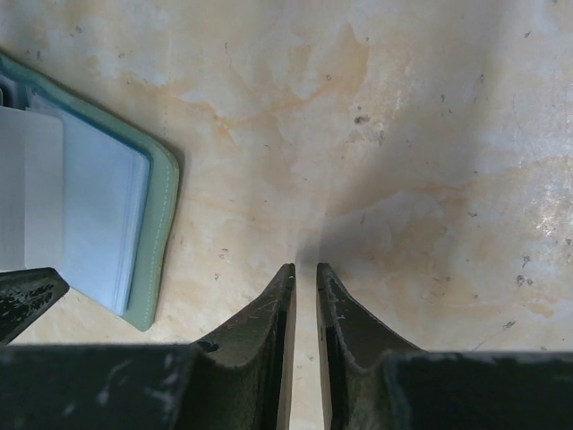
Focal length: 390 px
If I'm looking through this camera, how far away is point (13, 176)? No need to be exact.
0.18 meters
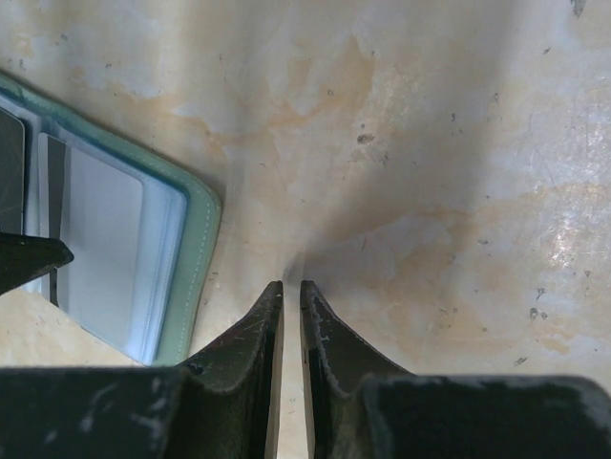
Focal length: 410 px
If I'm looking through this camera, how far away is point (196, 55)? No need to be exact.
0.14 meters
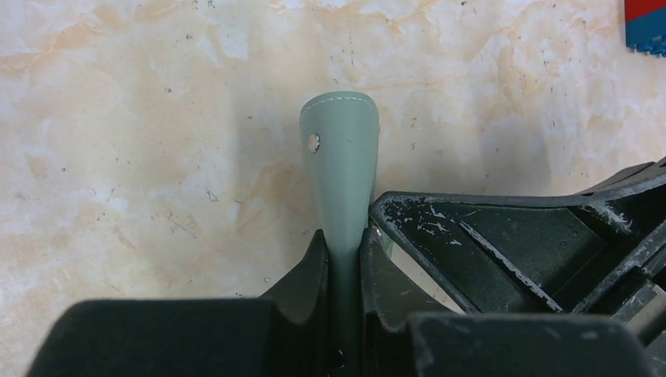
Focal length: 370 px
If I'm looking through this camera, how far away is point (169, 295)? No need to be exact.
0.16 meters
